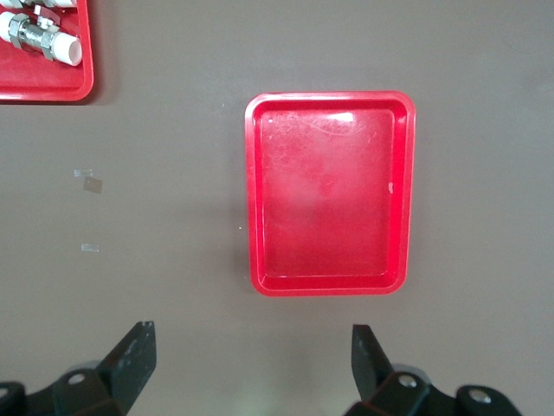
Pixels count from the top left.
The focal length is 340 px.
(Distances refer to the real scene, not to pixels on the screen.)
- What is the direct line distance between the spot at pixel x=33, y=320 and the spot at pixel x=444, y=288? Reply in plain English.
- They're about 75.1cm apart.
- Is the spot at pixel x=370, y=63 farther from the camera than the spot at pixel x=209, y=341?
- nope
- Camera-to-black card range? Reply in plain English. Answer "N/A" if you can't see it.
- N/A
